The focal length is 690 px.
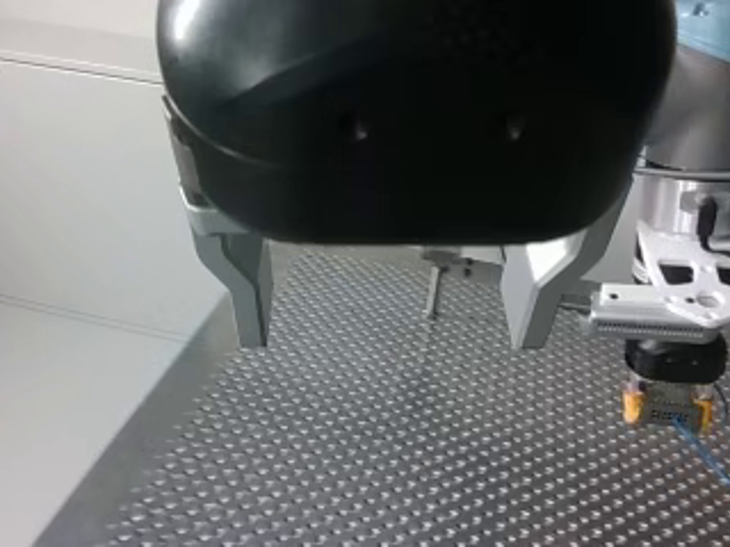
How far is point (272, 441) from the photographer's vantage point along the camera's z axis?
25.47 inches

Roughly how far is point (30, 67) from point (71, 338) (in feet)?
2.266

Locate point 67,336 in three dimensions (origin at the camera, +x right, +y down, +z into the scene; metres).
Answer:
(-0.795, 0.168, 1.826)

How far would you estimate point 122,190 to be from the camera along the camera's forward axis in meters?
1.670

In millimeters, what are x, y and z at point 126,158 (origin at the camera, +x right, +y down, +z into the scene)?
(-560, -270, 1621)

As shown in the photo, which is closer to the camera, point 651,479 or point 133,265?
point 651,479

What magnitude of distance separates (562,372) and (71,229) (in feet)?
4.591

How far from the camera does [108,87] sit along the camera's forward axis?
5.044 ft

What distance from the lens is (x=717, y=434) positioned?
71.4 cm

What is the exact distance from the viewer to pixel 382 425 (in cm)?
67.9

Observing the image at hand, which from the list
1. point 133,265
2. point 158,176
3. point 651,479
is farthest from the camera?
point 133,265

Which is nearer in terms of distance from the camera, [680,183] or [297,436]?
[680,183]

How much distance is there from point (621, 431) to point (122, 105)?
1.287 m

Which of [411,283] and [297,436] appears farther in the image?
[411,283]

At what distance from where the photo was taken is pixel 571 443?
683 millimetres

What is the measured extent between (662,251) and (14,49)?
155.5 centimetres

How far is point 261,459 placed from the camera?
0.627m

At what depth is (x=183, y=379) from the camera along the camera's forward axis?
0.708 m

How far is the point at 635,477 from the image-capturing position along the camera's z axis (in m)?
0.651

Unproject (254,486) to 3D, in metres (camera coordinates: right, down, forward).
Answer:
(-0.097, 0.187, 0.598)

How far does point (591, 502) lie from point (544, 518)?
2.05 inches

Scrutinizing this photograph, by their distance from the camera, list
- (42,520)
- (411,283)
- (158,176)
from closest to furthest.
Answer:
(411,283)
(42,520)
(158,176)

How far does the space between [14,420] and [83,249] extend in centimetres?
46.6
